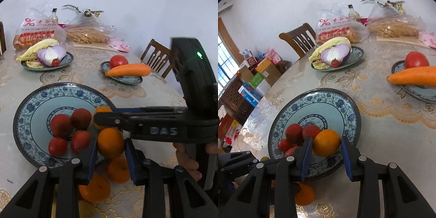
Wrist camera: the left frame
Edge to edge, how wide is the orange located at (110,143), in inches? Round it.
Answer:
Looks like 1 in.
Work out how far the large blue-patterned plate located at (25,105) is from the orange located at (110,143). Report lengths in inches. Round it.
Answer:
Close to 6 in.
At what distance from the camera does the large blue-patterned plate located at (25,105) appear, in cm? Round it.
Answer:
It's roughly 14 cm from the lens.
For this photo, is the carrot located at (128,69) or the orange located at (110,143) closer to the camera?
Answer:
The orange is nearer the lens.
